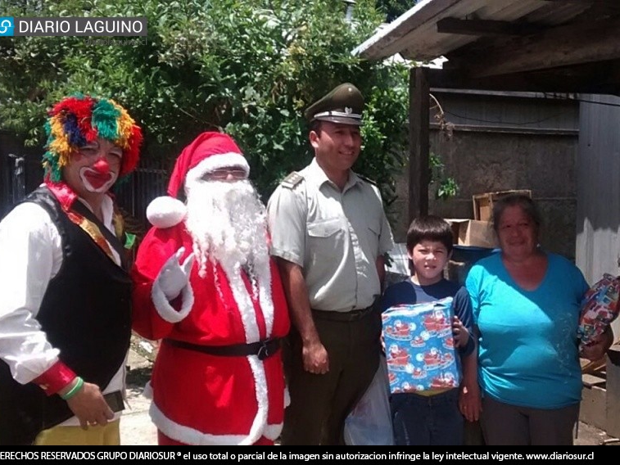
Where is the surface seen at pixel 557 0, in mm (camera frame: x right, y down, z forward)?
(1063, -998, 2758)

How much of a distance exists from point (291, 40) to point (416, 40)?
3.79 feet

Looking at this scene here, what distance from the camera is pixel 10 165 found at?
13.5m

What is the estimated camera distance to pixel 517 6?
122 inches

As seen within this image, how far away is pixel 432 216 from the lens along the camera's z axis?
310cm

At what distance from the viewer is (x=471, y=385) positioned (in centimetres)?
287

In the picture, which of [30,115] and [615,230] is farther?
[30,115]

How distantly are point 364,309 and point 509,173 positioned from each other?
622 cm

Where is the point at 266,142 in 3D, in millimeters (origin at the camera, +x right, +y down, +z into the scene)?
(-288, -600, 4240)

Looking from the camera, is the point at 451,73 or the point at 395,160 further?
the point at 395,160

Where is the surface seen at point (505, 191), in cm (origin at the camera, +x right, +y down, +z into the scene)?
(260, -55, 851)

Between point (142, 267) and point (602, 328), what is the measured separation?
1.95 meters

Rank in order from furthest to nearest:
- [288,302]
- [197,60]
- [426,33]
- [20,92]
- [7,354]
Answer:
[20,92]
[197,60]
[426,33]
[288,302]
[7,354]

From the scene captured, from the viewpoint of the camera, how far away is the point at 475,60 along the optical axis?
12.5 ft

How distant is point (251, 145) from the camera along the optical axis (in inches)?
171

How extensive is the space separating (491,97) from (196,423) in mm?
7012

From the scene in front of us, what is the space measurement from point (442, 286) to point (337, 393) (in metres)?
0.73

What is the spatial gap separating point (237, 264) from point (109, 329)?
0.62 m

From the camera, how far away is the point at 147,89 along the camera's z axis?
4.53m

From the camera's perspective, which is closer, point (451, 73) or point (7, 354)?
point (7, 354)

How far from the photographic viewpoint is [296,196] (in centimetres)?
299

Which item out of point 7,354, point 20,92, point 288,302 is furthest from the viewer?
point 20,92

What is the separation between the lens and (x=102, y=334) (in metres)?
2.31
